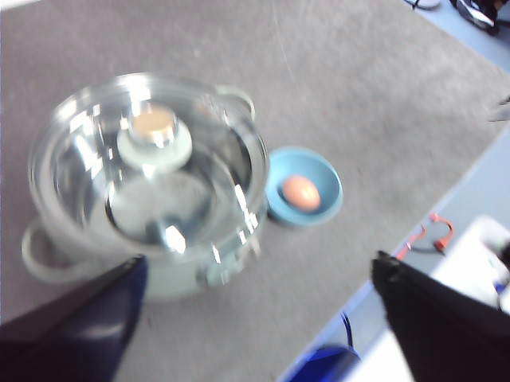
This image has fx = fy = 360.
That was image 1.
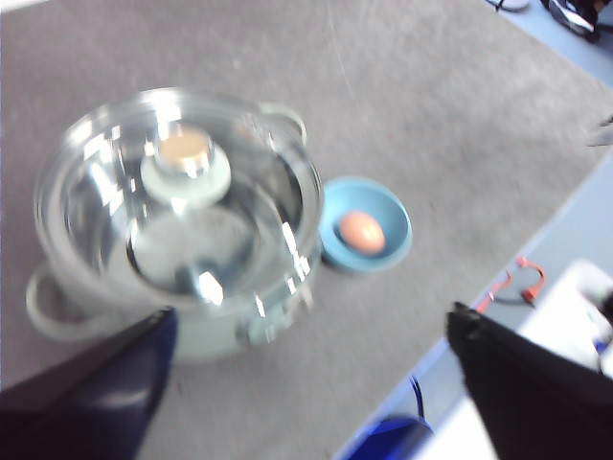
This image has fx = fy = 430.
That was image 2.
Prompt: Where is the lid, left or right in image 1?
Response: left

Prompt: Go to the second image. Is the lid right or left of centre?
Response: left

